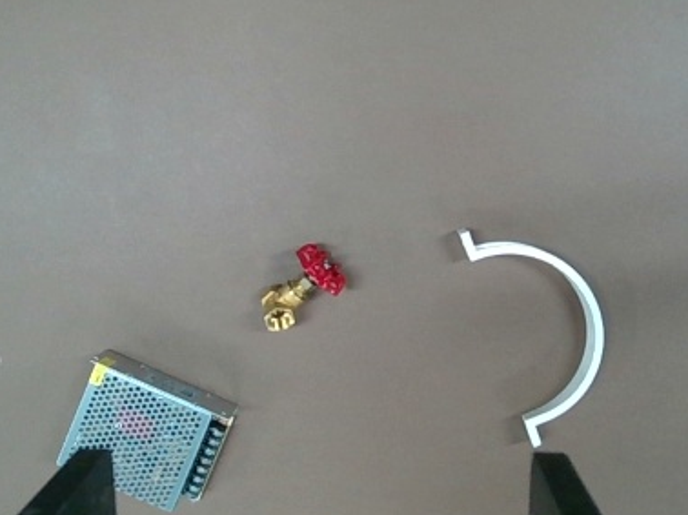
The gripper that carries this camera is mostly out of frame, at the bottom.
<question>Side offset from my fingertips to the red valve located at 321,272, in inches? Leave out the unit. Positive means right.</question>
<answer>-1.1</answer>
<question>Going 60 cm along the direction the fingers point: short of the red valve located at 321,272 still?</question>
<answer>No.</answer>
